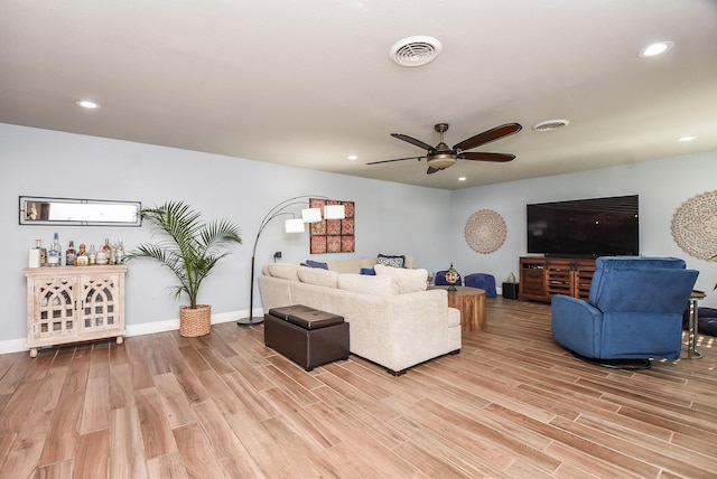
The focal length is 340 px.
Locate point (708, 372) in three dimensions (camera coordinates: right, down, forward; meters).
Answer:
(3.17, 1.20, 3.04)

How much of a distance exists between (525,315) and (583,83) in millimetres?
3760

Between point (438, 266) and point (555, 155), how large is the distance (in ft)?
13.0

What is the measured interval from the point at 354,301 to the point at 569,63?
2615mm

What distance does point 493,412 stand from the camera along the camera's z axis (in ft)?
7.68

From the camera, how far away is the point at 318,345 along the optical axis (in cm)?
316

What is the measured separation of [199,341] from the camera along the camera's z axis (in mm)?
4059

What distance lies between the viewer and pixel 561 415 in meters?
2.29

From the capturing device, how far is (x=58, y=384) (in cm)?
285

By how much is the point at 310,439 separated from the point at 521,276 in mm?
5846

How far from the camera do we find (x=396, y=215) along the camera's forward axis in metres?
7.47

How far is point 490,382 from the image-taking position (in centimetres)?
285

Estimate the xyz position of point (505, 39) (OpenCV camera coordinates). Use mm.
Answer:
(930, -1262, 2121)

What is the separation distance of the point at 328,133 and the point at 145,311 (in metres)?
3.32

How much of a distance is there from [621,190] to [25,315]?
28.7 ft

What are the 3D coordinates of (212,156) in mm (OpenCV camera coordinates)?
(-2153, -1229, 4949)

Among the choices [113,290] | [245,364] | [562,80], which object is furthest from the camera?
[113,290]

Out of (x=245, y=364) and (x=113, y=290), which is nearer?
(x=245, y=364)

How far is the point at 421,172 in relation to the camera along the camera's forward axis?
637cm

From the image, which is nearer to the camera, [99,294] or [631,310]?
[631,310]

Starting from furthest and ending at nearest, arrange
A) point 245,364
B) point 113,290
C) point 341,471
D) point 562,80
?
point 113,290, point 245,364, point 562,80, point 341,471

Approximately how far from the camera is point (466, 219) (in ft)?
27.2

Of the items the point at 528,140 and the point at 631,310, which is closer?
the point at 631,310
